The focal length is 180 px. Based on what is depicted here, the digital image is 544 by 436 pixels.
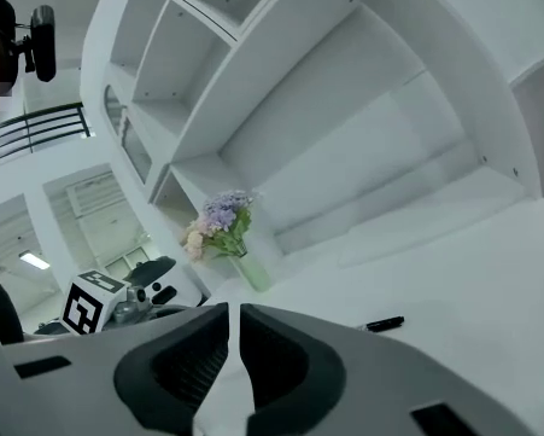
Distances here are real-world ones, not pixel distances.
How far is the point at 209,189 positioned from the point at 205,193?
1.12 inches

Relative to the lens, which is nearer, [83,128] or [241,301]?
[241,301]

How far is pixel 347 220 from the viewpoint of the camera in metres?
0.581

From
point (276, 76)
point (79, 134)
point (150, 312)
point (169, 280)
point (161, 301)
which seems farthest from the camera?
point (79, 134)

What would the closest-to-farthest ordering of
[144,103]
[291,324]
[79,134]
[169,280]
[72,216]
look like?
[291,324], [144,103], [169,280], [79,134], [72,216]

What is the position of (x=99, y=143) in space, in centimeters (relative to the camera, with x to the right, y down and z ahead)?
(-198.3, -89.5, 144.0)

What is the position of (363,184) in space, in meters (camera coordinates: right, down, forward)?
(0.277, -0.098, 0.532)

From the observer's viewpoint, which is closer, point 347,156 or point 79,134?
point 347,156

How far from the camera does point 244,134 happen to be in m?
0.650

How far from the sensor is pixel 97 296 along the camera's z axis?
0.414ft

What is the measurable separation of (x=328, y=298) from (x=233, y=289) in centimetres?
44.4

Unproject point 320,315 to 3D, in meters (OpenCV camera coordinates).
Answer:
(0.095, 0.181, 0.323)

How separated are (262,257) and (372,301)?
43.6cm

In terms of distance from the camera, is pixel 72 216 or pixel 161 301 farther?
pixel 72 216

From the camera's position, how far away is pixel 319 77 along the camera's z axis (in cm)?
45.8

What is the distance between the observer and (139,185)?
684 mm

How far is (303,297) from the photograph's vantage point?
0.411m

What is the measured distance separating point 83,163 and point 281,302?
236.1 cm

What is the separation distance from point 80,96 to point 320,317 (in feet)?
11.603

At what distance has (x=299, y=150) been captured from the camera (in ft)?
1.922

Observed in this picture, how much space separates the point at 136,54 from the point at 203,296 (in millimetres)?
1473

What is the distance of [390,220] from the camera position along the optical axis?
0.460 m

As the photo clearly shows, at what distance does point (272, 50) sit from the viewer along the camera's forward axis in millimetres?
343
